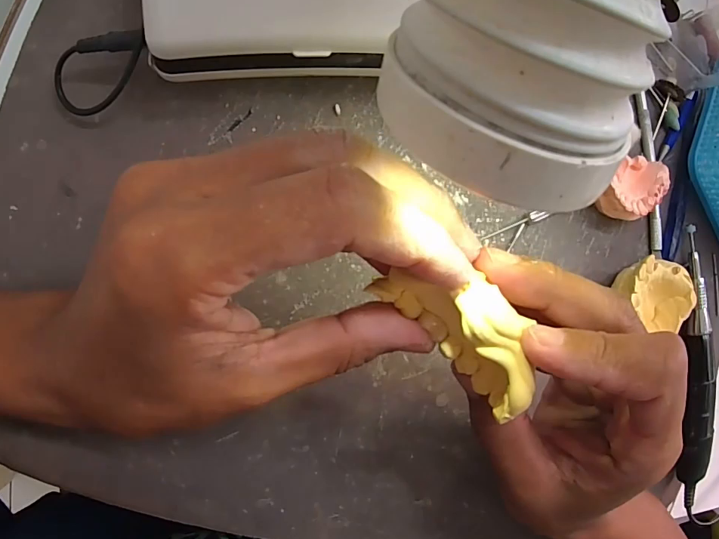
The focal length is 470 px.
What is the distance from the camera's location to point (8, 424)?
172 millimetres

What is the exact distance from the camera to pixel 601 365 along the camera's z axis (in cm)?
10.9

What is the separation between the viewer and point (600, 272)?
0.786 feet

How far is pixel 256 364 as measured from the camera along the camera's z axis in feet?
0.404

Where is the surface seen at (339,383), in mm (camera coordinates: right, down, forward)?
(-8, 52, 207)

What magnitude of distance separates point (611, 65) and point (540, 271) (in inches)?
2.69

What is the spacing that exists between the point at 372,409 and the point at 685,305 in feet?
0.641

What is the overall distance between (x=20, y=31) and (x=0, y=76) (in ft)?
0.086

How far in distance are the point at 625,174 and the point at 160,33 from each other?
249mm

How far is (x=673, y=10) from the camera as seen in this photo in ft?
0.773

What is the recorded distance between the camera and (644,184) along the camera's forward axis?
0.226m

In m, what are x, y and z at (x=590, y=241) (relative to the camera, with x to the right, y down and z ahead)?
(0.130, -0.014, 0.237)

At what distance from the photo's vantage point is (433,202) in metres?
0.116

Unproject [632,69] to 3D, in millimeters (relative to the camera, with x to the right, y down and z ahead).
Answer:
(53, -36, 70)

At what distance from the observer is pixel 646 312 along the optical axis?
238 mm

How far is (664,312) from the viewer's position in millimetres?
233
